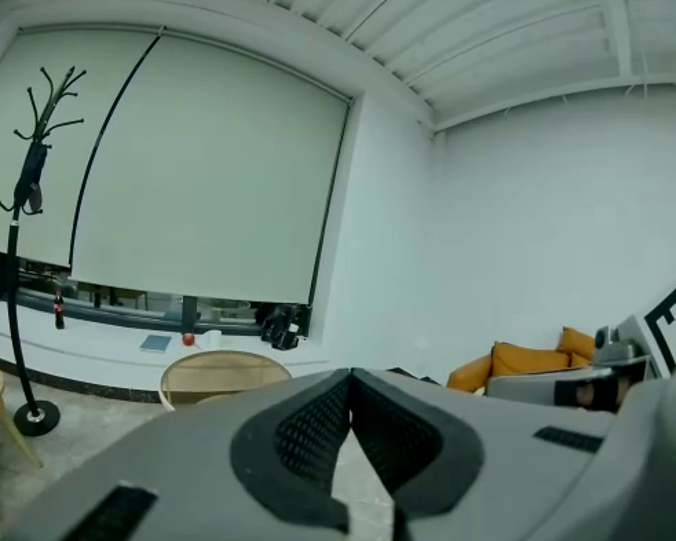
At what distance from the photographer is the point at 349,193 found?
4.959ft

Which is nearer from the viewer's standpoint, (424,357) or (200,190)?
(200,190)

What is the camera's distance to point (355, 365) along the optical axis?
1714 mm

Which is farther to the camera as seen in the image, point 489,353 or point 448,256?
point 448,256

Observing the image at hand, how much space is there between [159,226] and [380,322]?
5.988 ft

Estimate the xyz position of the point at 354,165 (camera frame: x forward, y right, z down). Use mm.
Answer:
(1509, 121, -814)

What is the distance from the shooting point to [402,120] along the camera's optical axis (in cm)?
173.9

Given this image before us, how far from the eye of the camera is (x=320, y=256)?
1702mm

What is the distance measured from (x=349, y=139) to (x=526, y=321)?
6.646ft

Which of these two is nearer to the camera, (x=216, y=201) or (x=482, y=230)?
(x=216, y=201)

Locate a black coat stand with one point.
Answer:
(13,264)

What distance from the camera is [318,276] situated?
5.540 feet

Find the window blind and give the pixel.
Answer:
[185,165]

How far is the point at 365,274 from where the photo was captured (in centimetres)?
166.2

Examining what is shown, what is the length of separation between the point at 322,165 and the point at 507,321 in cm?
195.1

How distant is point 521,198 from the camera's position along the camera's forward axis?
1284 mm

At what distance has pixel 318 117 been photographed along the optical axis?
1.535 metres

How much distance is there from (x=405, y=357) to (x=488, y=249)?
1317 mm

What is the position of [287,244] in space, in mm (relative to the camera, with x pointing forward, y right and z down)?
(1553, -386, -198)
